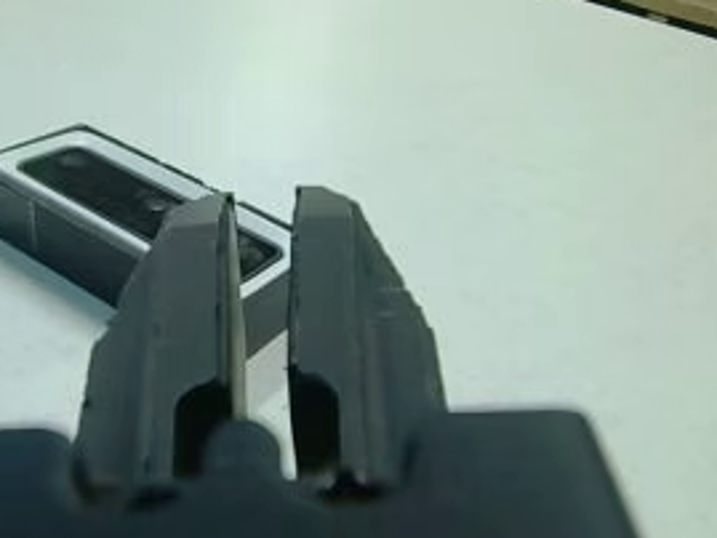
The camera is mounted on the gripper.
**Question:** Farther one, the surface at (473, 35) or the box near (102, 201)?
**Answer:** surface at (473, 35)

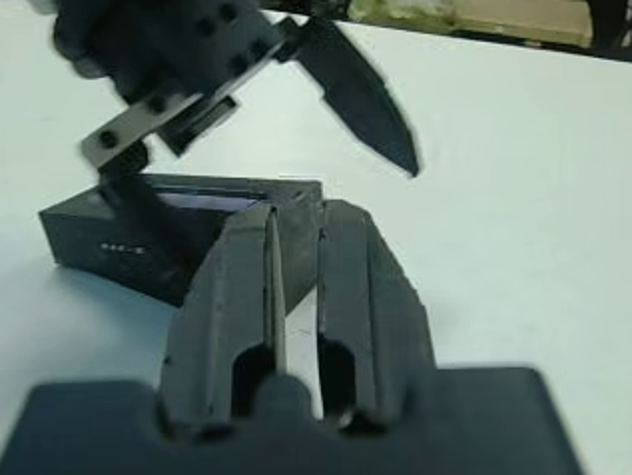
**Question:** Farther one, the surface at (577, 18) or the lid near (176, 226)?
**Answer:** surface at (577, 18)

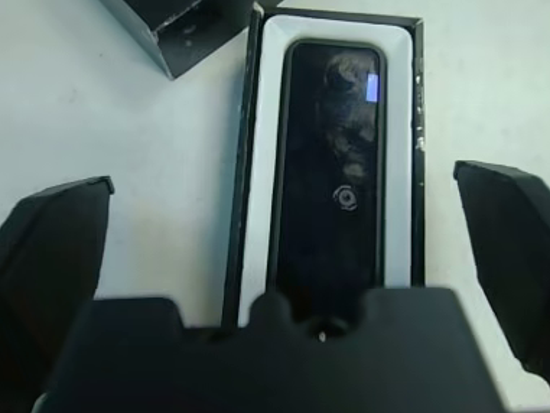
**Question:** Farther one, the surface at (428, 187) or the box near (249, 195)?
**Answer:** surface at (428, 187)

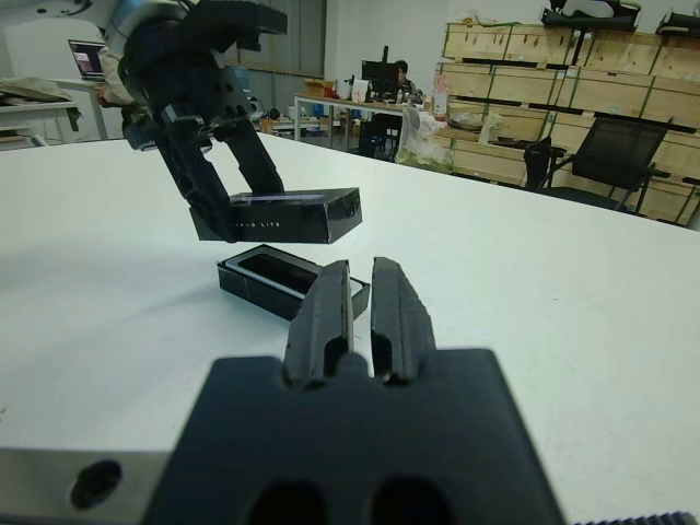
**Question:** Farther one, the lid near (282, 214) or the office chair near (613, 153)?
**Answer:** office chair

